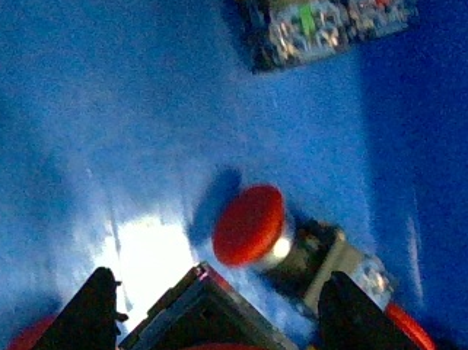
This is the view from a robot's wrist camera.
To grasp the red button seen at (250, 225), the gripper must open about 1.5 inches.
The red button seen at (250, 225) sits 9.1 inches from the camera.
